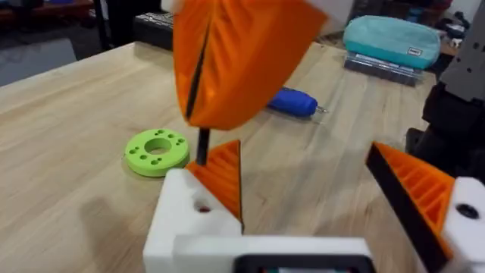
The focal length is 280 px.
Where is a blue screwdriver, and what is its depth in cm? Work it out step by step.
Pixel: (294, 101)
Endpoints: (293, 116), (301, 92)
Size in the image = sqrt((301 - 293)^2 + (116 - 92)^2) = 25 px
Physical size: about 4.8 cm
Distance from the camera = focal length * physical size / size in the image = 280 * 4.8 / 25 = 53.8 cm
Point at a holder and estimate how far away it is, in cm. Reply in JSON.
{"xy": [173, 156], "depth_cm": 38.2}
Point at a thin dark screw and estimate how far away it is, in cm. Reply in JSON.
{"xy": [202, 145], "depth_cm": 12.0}
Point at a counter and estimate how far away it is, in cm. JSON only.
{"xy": [68, 136], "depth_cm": 42.1}
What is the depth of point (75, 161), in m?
0.382
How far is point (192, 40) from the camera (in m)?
0.114
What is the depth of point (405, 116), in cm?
59.1
